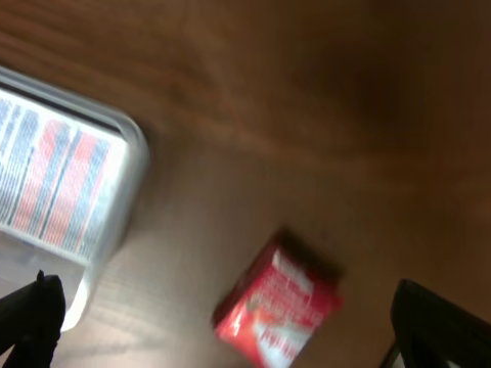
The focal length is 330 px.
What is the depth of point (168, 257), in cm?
28.6
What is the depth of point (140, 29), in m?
0.272
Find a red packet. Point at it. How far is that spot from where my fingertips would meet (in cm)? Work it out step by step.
Where the fingertips would meet: at (226, 304), depth ≈ 9.5 cm
Red packet: at (281, 301), depth ≈ 25.7 cm
Forward = object depth - fingertip depth = 25.7 - 9.5 = 16.2 cm
Right of the fingertips ≈ 4.3 cm
Down from the fingertips ≈ 5.7 cm
Distance = √(forward² + right² + down²) = √(16.2² + 4.3² + 5.7²) = 17.7 cm
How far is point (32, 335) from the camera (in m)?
0.082
